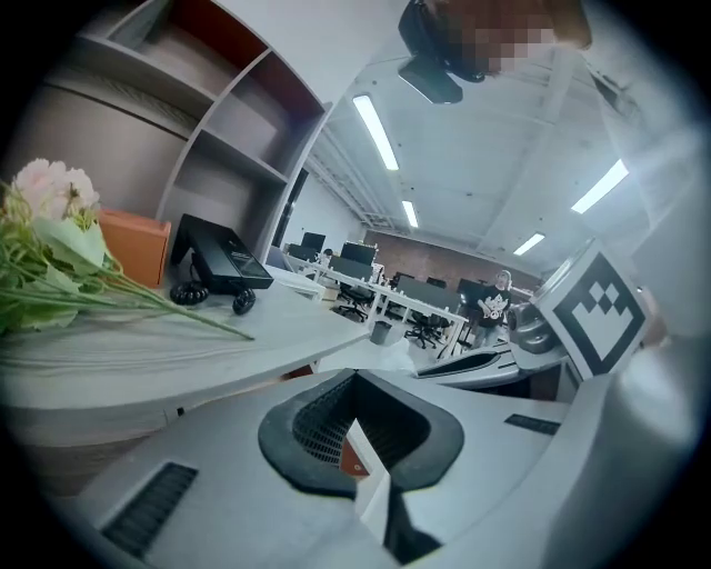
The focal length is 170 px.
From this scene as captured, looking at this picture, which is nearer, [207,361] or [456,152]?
[207,361]

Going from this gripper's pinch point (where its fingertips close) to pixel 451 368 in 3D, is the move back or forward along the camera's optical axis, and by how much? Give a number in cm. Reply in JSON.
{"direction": "forward", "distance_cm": 3.4}

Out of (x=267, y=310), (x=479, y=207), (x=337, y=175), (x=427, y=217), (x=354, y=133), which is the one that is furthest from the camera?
(x=427, y=217)

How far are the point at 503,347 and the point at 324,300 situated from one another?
115.99 inches

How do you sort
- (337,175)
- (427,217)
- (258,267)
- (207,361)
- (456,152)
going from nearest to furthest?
(207,361) → (258,267) → (456,152) → (337,175) → (427,217)

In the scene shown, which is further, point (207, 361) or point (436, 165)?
point (436, 165)

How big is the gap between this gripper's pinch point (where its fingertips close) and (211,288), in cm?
21.1

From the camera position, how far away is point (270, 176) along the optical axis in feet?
1.211

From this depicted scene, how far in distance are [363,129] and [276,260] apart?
2.387 m

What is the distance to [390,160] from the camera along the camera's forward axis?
194.6 cm

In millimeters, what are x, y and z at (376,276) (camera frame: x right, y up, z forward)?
(356, 115, 2486)

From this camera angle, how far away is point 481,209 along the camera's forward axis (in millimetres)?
2662

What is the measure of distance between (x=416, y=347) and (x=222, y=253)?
2996 millimetres

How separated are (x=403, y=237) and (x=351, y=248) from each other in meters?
2.660

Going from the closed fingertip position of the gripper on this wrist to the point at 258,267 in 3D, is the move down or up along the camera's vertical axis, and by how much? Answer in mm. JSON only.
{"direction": "up", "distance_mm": 84}

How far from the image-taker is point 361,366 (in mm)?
1568

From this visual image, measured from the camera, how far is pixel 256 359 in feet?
0.406

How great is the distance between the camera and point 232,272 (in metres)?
0.212

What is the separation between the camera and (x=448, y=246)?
4.216m

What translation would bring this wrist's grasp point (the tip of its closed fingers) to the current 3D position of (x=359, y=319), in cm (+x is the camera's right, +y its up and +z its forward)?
(13.2, -65.1, 314.1)

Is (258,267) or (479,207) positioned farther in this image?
(479,207)

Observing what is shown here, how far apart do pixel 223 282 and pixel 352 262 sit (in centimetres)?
240.5

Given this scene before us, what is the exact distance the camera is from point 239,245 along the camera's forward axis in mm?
301

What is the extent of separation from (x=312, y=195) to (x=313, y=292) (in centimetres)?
350.2

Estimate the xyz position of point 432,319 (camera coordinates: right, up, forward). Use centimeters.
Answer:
(149.7, -66.5, 290.8)

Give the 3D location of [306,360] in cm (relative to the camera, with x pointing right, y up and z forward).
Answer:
(-4.7, -7.8, 15.9)

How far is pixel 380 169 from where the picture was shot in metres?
2.815
